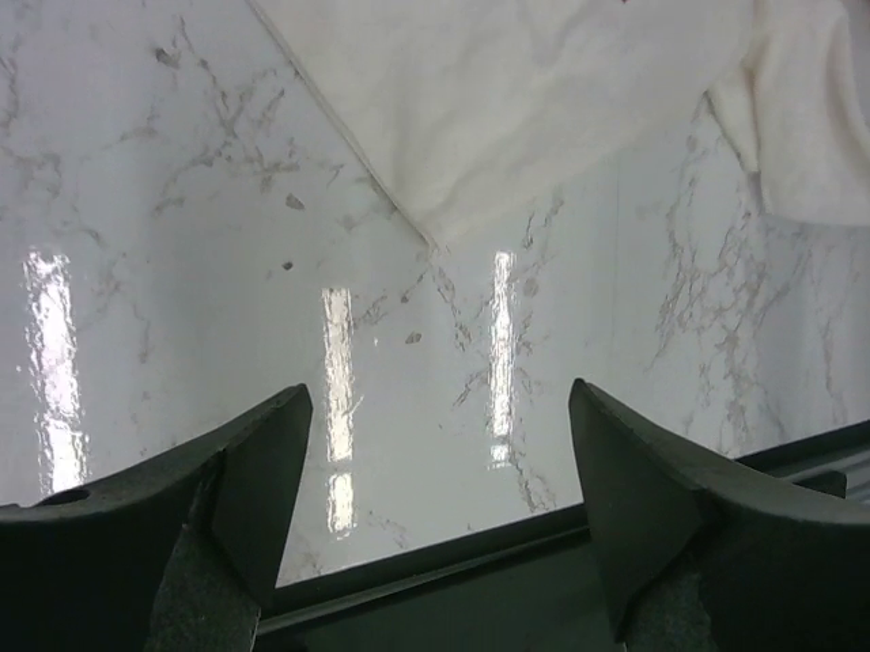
Query: Compute the lateral displacement of the cloth at (472,105) from the center of the fingertips. Report lengths in m.
Result: 0.020 right
Query: tcp to the cloth at (472,105) along the approach axis, how far
Report lengths in m.
Result: 0.232
